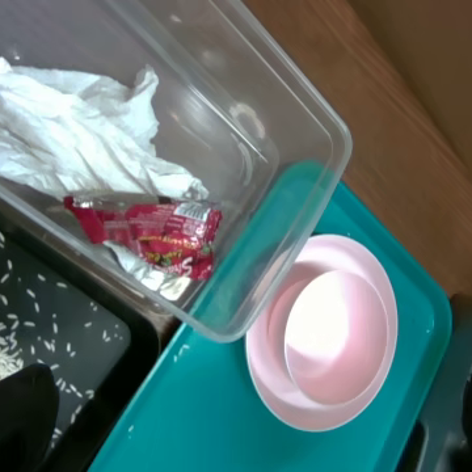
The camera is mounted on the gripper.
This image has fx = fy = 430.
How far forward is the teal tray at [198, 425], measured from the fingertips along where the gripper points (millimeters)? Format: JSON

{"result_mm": 182}

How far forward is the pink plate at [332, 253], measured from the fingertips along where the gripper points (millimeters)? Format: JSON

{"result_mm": 304}

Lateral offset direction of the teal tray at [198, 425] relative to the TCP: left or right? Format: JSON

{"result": "left"}

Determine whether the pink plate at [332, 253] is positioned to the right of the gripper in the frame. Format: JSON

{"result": true}

